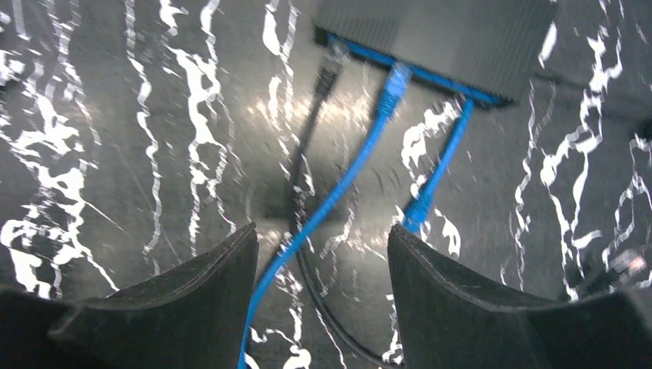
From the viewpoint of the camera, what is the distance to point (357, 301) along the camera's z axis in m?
0.25

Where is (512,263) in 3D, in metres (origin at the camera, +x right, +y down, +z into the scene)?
(0.145, 0.059, 0.257)

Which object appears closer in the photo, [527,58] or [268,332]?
[527,58]

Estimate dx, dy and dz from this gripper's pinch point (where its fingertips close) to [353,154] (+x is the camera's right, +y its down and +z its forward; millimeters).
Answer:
(21, -43, 90)

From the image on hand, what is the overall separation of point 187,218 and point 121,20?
140 mm

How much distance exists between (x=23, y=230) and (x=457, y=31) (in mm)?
323

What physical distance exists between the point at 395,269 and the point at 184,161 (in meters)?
0.17

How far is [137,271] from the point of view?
24.0cm

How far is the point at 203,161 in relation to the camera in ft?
0.77

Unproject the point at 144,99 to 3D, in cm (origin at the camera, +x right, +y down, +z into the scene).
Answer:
(-12.5, -6.0, 22.6)

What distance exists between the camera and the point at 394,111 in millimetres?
237

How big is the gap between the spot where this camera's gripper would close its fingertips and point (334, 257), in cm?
10.3

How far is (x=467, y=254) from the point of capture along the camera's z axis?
0.834 feet

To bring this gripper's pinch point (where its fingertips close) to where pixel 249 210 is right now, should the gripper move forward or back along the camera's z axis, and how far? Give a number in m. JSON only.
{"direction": "forward", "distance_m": 0.091}

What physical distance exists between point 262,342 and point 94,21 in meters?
0.25

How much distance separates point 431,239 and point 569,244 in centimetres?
11.1

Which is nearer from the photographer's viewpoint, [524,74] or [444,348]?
[444,348]

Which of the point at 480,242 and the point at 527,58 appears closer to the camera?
the point at 527,58

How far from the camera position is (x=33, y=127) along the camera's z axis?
0.22 m

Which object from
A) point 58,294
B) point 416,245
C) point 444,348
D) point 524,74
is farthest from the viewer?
point 58,294

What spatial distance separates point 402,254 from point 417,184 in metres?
0.14

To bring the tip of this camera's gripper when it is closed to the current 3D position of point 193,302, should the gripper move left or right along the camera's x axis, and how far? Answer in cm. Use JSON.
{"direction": "left", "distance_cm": 2.9}

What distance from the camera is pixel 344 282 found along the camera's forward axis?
25.1 centimetres

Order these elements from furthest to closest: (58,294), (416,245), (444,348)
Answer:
1. (58,294)
2. (416,245)
3. (444,348)

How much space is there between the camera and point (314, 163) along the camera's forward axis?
0.24 metres

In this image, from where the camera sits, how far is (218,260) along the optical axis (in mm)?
97

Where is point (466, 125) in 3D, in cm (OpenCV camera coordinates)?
(10.2, -4.5, 24.2)
